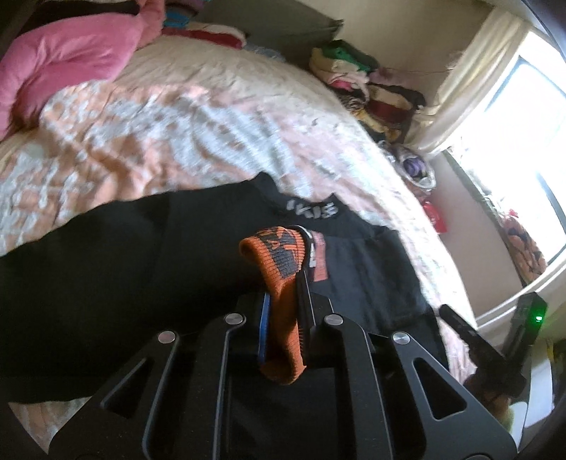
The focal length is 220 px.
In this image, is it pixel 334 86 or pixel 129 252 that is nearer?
pixel 129 252

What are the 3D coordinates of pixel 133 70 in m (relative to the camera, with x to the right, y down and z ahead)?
(-0.422, -0.439, 0.386)

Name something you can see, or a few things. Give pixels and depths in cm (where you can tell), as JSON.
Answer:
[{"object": "window", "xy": [524, 142]}, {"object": "small black garment", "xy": [106, 269], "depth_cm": 12.5}]

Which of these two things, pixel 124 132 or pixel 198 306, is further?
pixel 124 132

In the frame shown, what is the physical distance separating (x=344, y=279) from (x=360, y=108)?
61.01 inches

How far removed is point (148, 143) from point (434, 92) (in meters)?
2.28

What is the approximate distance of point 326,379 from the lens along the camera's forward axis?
0.16 meters

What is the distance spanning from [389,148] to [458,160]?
0.73 m

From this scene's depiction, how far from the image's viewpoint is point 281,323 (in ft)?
0.33

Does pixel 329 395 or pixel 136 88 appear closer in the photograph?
pixel 329 395

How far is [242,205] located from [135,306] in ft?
0.49

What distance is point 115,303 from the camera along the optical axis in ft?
0.38

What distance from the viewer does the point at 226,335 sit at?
2.54 inches

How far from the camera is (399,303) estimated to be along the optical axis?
0.898 feet

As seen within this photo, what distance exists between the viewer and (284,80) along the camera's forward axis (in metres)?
0.86

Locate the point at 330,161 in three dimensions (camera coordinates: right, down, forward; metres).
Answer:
(0.107, -0.141, 0.462)

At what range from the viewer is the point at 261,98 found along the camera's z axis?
1.849 feet

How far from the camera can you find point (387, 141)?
5.181ft
